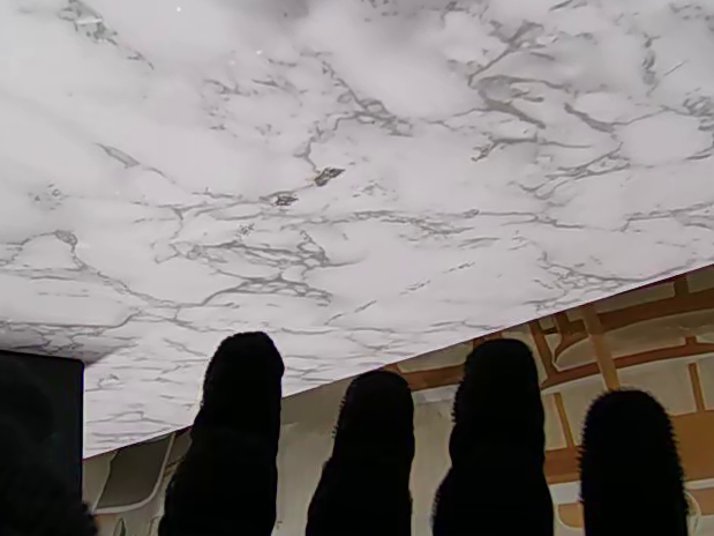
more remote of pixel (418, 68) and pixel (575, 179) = pixel (575, 179)
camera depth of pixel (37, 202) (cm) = 25.1
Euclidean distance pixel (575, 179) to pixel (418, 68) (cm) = 11.8
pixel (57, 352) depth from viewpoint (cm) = 42.3
